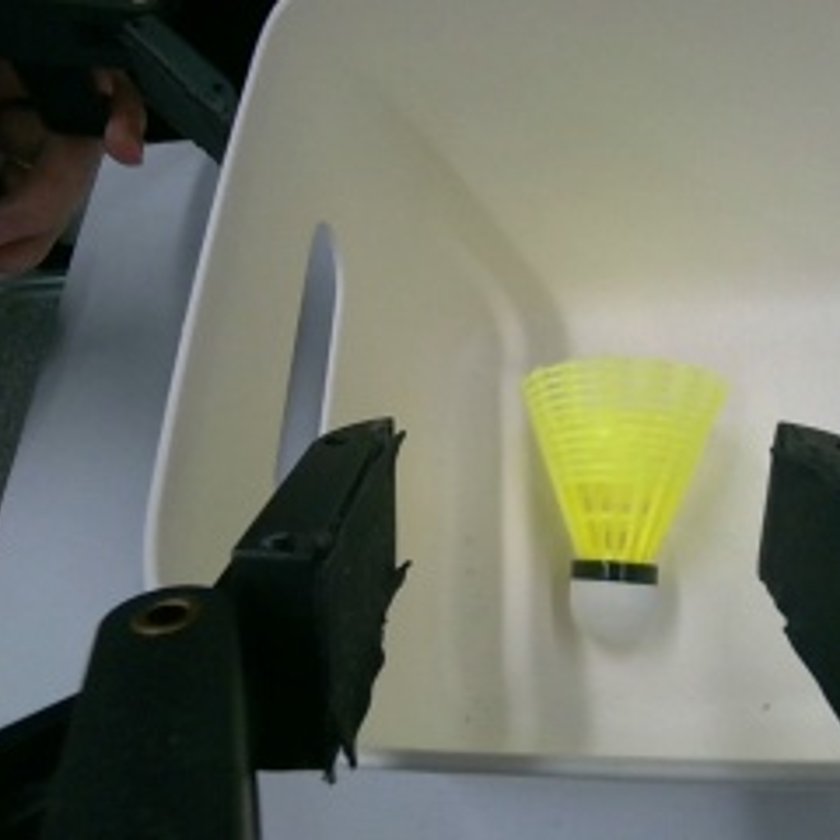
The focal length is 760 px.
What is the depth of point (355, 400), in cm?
20.3
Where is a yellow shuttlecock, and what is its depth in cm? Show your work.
Location: (624, 411)
Opposite edges: (624, 358), (624, 579)
Apparent span = 579 - 358 = 221 px
True span ≈ 6.7 cm
Distance from the camera = focal length * true span / apparent span = 760 * 6.7 / 221 = 23.0 cm
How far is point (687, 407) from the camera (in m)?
0.234
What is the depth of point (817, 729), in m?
0.220
